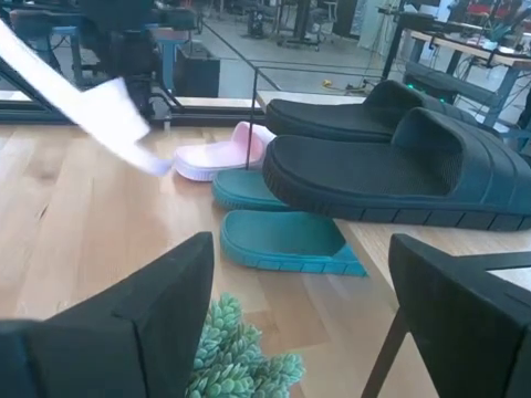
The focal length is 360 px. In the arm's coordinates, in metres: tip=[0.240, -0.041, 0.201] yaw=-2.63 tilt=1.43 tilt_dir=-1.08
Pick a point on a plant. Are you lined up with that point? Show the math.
Plant: at (236, 374)
Going straight down, the gripper lands: below the picture
Offset right in the picture ≈ -0.012 m
Offset up in the picture ≈ 0.022 m
Picture right, in the arm's axes = (cos(yaw), sin(yaw)) = (cos(-2.63), sin(-2.63)) = (-0.872, -0.490)
Picture up, in the arm's axes = (-sin(yaw), cos(yaw)) = (0.490, -0.872)
Move = offset right × picture right + offset up × picture up = -0.012 × (-0.872, -0.490) + 0.022 × (0.490, -0.872) = (0.021, -0.013) m
Target = tip + move = (0.240, -0.041) + (0.021, -0.013) = (0.261, -0.054) m
Distance to move = √(0.021² + (-0.013)²) = 0.025 m
Lined up (within 0.02 m)? 0.025 ≥ 0.02, so no
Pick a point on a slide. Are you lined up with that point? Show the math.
Slide: at (439, 178)
Going straight down, the gripper lands: below the picture
Offset right in the picture ≈ 0.130 m
Offset up in the picture ≈ 0.161 m
Picture right, in the arm's axes = (cos(yaw), sin(yaw)) = (cos(-2.63), sin(-2.63)) = (-0.872, -0.490)
Picture up, in the arm's axes = (-sin(yaw), cos(yaw)) = (0.490, -0.872)
Move = offset right × picture right + offset up × picture up = 0.130 × (-0.872, -0.490) + 0.161 × (0.490, -0.872) = (-0.034, -0.204) m
Target = tip + move = (0.240, -0.041) + (-0.034, -0.204) = (0.206, -0.245) m
Distance to move = √((-0.034)² + (-0.204)²) = 0.207 m
Lined up (within 0.02 m)? 0.207 ≥ 0.02, so no
